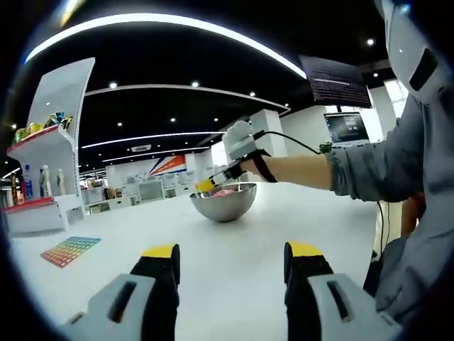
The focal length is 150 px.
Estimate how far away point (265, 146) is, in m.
4.533
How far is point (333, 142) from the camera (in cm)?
79.7
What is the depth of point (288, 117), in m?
5.137
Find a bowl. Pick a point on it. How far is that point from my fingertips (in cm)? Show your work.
Where the fingertips would meet: pixel (229, 231), depth ≈ 12.4 cm
Bowl: pixel (229, 207), depth ≈ 35.8 cm
Ahead = object depth − fingertip depth = 35.8 − 12.4 = 23.4 cm
Right of the fingertips ≈ -0.4 cm
Down from the fingertips ≈ 3.3 cm
Straight-line distance = √(ahead² + right² + down²) = √(23.4² + (-0.4)² + 3.3²) = 23.6 cm
